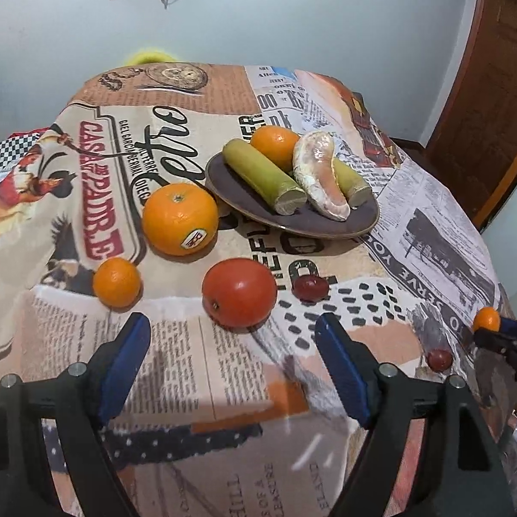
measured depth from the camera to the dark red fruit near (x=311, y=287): 20 cm
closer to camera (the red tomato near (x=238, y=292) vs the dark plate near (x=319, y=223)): the red tomato
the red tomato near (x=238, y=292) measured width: 5 cm
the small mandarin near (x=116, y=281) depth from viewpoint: 17 cm
